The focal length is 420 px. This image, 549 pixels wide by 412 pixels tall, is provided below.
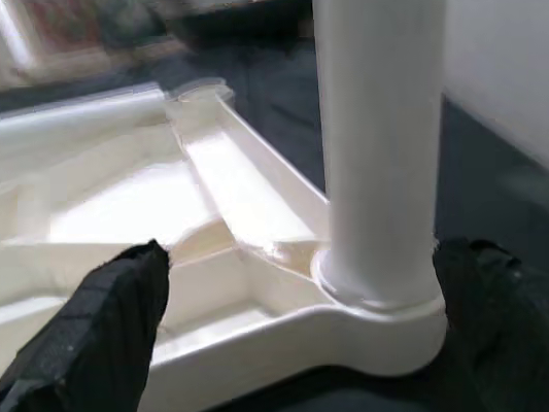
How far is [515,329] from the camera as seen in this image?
73mm

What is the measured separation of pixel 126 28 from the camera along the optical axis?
0.855 m

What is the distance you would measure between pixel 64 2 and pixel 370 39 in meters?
0.967

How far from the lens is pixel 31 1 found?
879 mm

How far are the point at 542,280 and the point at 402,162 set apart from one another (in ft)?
0.233

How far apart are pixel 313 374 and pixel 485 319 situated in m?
0.105

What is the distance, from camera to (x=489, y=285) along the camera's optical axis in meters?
0.077

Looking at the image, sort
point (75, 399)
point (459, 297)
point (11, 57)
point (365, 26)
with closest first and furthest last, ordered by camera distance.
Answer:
point (75, 399), point (459, 297), point (365, 26), point (11, 57)

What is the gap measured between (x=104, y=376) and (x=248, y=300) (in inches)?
5.31

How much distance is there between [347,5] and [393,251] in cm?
8.4

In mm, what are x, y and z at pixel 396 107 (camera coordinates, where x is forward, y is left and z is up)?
(135, -39, 31)

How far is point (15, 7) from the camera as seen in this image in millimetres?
878

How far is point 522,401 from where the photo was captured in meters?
0.070

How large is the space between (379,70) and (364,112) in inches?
0.55

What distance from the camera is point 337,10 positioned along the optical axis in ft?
0.432

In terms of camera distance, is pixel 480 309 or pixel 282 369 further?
pixel 282 369

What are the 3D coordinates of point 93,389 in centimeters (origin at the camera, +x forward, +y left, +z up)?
(6.4, 2.8, -2.9)

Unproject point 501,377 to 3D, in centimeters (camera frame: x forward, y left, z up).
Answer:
(7.6, -4.1, -3.1)

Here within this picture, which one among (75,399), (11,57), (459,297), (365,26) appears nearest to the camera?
(75,399)

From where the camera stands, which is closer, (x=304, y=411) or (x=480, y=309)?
(x=480, y=309)

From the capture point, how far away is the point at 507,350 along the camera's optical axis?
75 mm

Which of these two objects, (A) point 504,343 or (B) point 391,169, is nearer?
(A) point 504,343

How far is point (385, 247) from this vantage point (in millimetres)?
153
